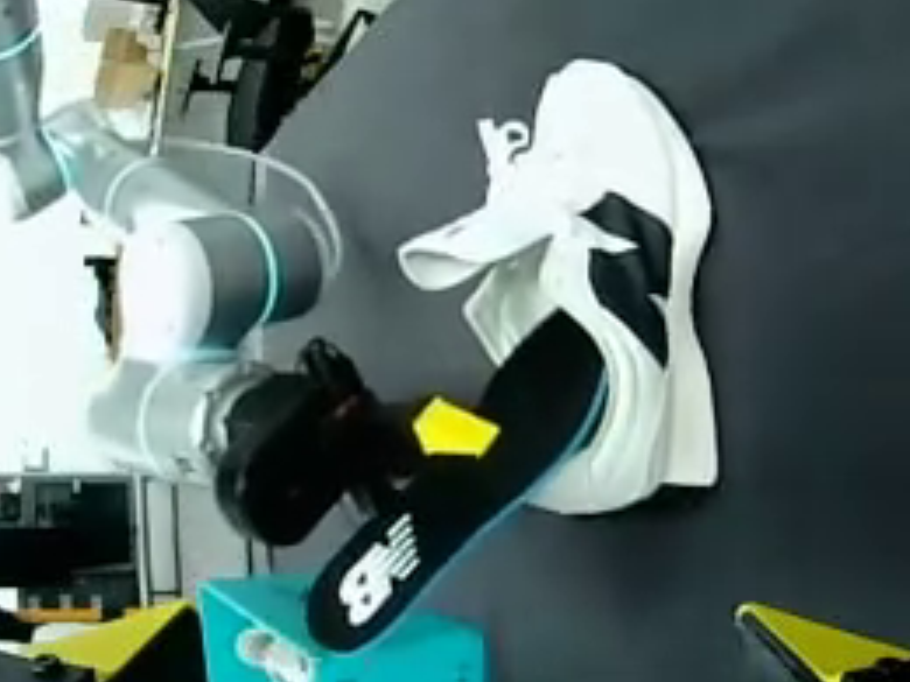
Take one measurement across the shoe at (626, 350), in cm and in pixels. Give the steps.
Actual span ≈ 25.0 cm
Opposite edges: (499, 124), (702, 484)
Apparent span = √((702 - 499)² + (484 - 124)²) = 413 px
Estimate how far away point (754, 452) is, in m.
0.386
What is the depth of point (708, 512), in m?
0.410
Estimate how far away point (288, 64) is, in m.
2.475
